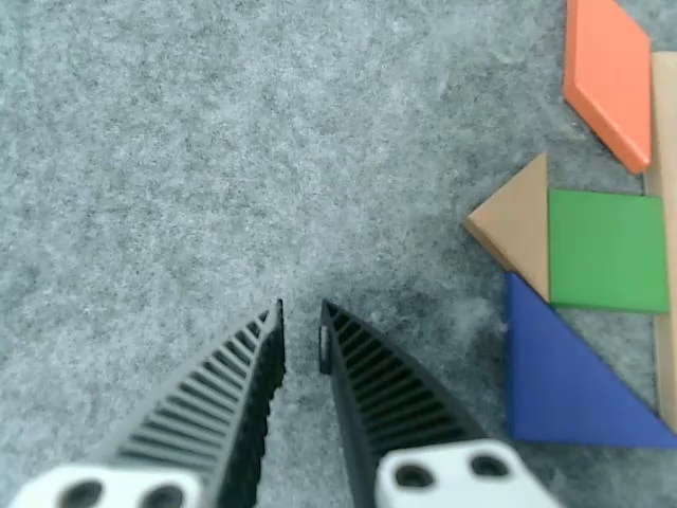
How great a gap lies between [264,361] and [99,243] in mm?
85

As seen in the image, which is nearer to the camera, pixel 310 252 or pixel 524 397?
pixel 524 397

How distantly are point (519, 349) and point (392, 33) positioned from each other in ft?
0.383

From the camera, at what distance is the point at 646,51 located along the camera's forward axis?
0.158 m

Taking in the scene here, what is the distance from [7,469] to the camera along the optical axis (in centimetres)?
14.4

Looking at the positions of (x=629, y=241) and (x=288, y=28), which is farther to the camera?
(x=288, y=28)

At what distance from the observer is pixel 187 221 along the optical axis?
15.9 cm

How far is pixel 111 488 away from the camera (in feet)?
0.226

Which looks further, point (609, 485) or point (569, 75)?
point (569, 75)

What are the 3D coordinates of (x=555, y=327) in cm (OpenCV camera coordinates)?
(6.4, 2.0, 13.9)

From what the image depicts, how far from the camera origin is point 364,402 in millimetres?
93

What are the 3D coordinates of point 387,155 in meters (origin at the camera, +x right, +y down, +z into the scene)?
(0.017, -0.035, 0.162)

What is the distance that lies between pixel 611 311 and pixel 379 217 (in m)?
0.078

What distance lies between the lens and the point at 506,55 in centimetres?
16.9

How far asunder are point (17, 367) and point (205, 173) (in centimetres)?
8.5

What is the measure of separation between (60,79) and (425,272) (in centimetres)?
14.5

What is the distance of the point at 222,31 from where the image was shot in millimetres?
174

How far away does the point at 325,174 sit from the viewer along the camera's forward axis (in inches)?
6.36

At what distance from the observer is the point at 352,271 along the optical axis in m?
0.154

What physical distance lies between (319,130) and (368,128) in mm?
17

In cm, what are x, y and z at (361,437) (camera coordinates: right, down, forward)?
(0.4, 3.2, 8.4)
